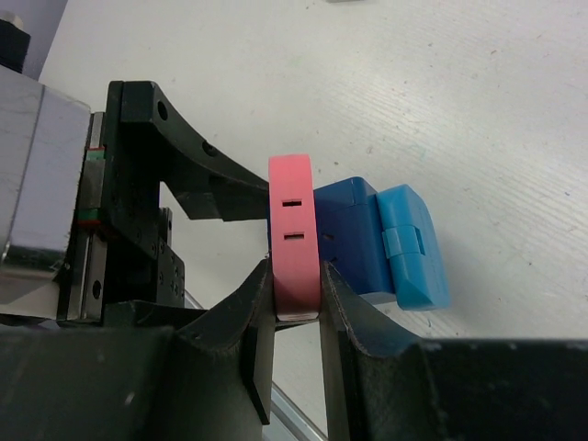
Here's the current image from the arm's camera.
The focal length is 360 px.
### How much distance separates the camera from the pink block? (in meters) Tell me briefly.
0.129 meters.

### Give your best guess for how wide the pink block is. (in meters) Tell me briefly.
Looks like 0.016 meters.

### Roughly how long would you say the pink block is? (in meters) Tell me briefly.
About 0.063 meters.

